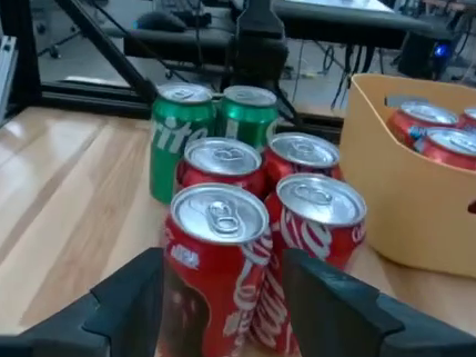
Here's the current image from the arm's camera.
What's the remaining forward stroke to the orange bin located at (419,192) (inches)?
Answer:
7.7 inches.
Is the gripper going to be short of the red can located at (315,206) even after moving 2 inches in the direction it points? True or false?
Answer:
True.
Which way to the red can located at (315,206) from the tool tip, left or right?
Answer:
Right.
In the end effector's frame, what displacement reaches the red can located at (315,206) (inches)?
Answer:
Right by 2.5 inches, down by 0.8 inches and forward by 4.0 inches.
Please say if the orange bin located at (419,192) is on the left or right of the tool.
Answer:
Right.
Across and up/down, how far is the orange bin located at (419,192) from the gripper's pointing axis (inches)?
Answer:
Right by 7.4 inches and down by 1.8 inches.
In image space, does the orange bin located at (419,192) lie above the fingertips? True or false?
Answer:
True.
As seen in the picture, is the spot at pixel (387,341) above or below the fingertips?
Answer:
Below.
